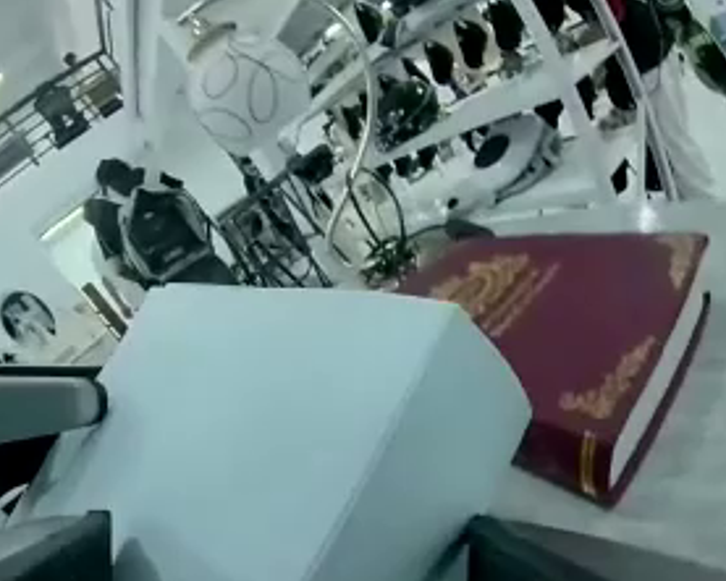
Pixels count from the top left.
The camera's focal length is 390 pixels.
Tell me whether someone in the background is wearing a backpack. Yes, a person in the background is wearing a backpack.
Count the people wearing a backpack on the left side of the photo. One
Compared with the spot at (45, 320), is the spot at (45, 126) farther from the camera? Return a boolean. True
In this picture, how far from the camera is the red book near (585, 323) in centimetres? 20 cm.
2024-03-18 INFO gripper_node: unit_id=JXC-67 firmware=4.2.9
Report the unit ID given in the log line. JXC-67
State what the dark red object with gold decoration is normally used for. Reading
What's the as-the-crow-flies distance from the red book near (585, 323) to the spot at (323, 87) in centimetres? 225 cm.
